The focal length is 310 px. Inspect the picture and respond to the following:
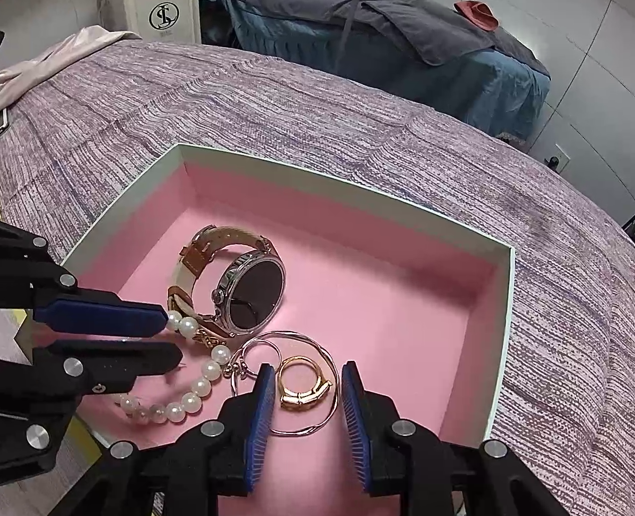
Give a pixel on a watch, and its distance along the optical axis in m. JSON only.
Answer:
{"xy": [255, 290], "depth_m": 0.137}

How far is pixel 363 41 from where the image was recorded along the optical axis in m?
0.610

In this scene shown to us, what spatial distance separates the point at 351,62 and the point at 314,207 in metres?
0.699

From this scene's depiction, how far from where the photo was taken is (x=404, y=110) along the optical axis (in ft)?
0.956

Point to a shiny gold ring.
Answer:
(301, 389)

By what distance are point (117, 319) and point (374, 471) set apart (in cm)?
10.8

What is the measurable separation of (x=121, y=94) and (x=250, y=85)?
17.0 cm

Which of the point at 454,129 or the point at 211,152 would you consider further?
the point at 454,129

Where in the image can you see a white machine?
(162, 0)

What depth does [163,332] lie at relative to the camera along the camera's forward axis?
14.4cm

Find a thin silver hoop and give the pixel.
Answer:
(336, 380)

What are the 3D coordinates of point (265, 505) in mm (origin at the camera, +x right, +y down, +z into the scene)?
(-22, 106, 99)

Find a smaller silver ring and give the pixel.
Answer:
(259, 358)

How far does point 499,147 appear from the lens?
0.869ft

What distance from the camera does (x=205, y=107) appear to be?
0.265 m

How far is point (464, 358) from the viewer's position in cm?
13.4

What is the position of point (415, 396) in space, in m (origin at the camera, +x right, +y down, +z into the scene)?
(0.048, 0.065, 0.131)

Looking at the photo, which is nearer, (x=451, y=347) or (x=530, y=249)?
(x=451, y=347)

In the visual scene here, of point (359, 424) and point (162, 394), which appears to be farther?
point (162, 394)

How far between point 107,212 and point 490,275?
0.660 feet

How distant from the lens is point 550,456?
10.2 cm

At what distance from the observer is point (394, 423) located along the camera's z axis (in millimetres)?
74

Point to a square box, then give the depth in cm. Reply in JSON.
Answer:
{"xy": [505, 316], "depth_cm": 10.4}
